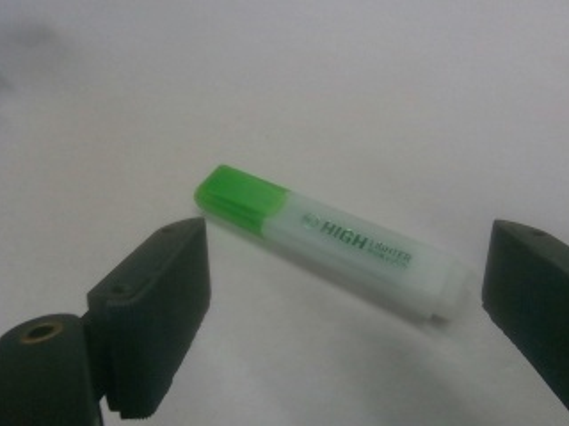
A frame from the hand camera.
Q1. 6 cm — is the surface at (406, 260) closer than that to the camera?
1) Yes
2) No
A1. 2

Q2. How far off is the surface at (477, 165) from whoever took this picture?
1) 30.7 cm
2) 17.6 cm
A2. 2

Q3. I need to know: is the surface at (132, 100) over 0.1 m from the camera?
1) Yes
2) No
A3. 1

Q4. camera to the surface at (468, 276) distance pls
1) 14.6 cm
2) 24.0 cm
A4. 1

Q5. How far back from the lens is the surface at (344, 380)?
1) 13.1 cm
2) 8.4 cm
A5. 1

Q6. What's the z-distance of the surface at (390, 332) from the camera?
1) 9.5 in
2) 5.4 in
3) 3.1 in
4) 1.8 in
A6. 2

